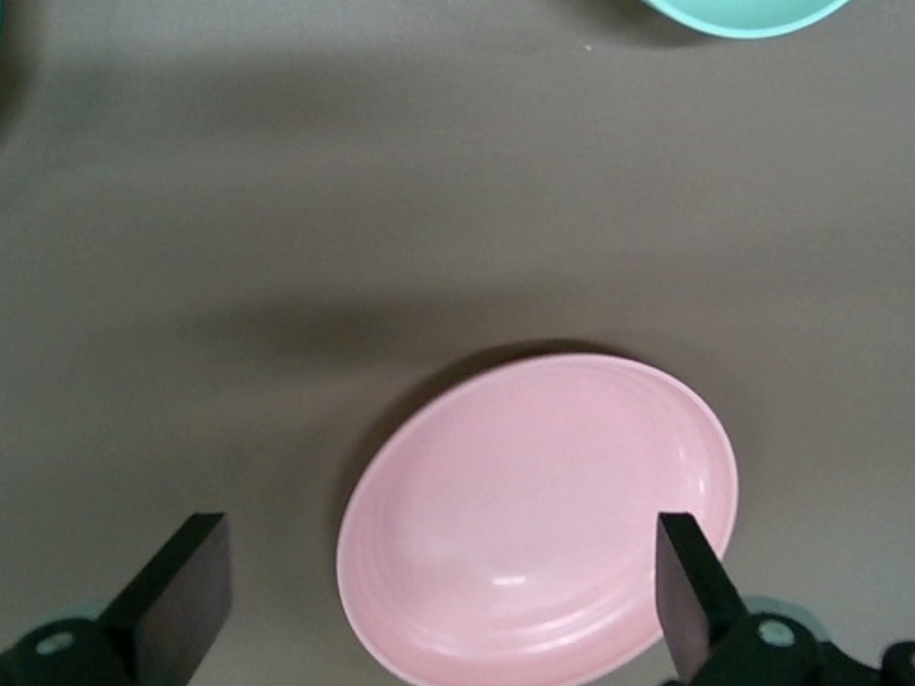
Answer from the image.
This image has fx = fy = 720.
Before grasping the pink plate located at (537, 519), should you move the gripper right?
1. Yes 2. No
1

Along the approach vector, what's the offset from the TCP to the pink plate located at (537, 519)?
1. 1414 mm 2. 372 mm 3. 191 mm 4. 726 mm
3

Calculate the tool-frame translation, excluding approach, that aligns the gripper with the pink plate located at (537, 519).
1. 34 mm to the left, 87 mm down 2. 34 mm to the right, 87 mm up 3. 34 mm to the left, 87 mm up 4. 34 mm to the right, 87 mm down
4

